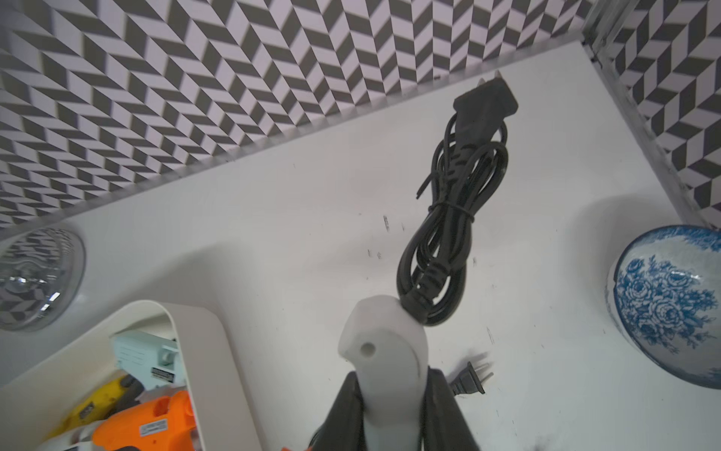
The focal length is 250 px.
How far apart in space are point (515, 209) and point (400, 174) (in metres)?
0.146

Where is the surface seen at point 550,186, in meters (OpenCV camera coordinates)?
(0.222, -0.048, 0.303)

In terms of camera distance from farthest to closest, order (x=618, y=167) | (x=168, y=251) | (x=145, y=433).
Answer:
(x=168, y=251) → (x=618, y=167) → (x=145, y=433)

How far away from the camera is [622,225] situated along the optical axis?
278 millimetres

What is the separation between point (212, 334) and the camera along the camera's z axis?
0.287 metres

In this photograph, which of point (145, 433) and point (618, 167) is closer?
point (145, 433)

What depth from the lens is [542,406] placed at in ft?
0.810

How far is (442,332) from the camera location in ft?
0.913

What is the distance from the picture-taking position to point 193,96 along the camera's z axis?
33.0 cm

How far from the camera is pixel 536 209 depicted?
298 mm

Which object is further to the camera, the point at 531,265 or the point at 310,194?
the point at 310,194

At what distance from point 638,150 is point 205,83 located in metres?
0.535

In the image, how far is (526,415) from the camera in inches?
9.73

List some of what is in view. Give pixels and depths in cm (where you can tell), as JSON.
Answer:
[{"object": "cream storage box", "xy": [203, 331], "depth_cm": 27.6}, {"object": "white hot melt glue gun", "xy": [384, 342], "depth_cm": 7.0}, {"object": "blue-patterned bowl", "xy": [670, 301]}]

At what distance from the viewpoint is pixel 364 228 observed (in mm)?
329

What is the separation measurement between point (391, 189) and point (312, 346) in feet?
0.676

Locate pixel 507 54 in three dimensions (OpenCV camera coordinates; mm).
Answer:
(209, -238, 369)

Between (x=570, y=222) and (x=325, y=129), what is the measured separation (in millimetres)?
339
